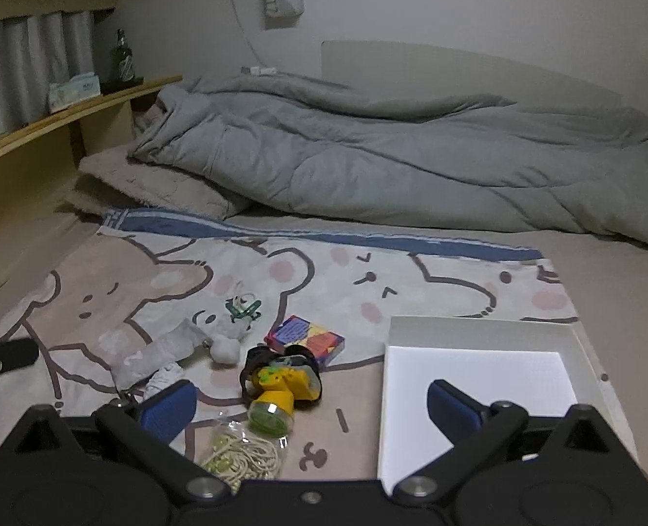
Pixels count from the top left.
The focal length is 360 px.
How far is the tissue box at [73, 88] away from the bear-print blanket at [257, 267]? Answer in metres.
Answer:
~0.894 metres
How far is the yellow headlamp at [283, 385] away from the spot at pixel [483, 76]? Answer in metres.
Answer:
~1.184 metres
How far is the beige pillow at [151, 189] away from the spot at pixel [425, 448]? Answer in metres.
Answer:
~0.747 metres
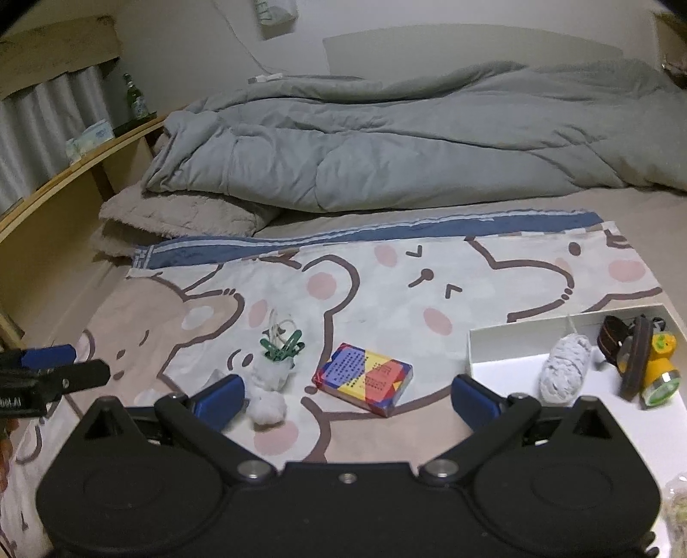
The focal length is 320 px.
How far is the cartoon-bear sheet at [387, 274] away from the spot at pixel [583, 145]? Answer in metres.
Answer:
~0.547 metres
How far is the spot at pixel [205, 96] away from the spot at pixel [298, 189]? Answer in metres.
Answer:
~0.806 metres
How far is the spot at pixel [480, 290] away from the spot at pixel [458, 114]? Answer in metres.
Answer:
~0.440 metres
